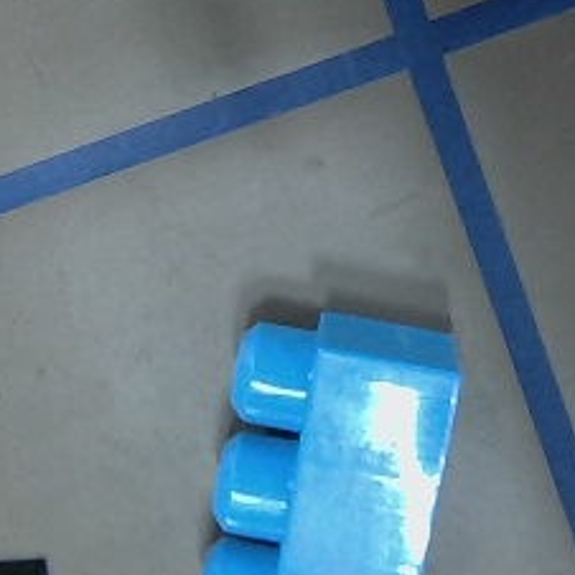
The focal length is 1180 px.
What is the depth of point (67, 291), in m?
0.332
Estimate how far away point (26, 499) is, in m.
0.344
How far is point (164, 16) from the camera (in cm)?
31.7
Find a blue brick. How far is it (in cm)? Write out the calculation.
Location: (326, 507)
Opposite edges: (217, 481), (430, 521)
Size in the image = √((430 − 217)² + (521 − 481)²) = 217 px
Physical size ≈ 5.7 cm
Depth = focal length × physical size / size in the image = 1180 × 5.7 / 217 = 31.0 cm
